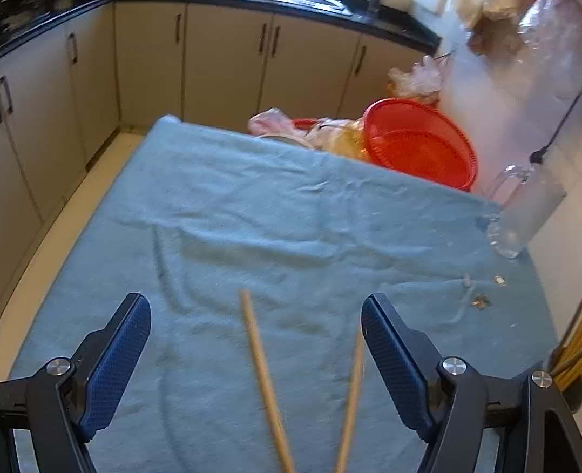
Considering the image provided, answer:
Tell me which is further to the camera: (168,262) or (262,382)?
(168,262)

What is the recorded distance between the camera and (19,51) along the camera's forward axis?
61.6cm

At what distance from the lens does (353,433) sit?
272 mm

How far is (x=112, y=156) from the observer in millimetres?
1431

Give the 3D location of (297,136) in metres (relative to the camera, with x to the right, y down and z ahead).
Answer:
(0.021, -0.270, 0.870)

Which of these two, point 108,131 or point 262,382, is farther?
point 108,131

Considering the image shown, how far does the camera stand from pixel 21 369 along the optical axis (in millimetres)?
218

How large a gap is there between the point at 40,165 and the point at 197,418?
1134mm

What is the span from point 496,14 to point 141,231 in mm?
989

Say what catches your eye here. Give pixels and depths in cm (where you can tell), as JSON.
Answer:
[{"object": "blue cloth", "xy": [259, 216], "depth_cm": 41.9}, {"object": "red basin", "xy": [421, 147], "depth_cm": 90.9}, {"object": "glass jug", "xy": [524, 212]}]

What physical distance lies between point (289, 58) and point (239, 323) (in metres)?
1.250

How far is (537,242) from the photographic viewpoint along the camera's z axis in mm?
605

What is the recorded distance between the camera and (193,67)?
1.292 metres

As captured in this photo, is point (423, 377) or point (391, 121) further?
point (391, 121)

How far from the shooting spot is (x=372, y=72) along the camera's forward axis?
126.9 centimetres

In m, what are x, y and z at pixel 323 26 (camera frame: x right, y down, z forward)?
(0.149, -0.833, 1.137)

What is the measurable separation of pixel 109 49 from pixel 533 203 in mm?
1605

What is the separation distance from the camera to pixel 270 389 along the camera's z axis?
0.931ft
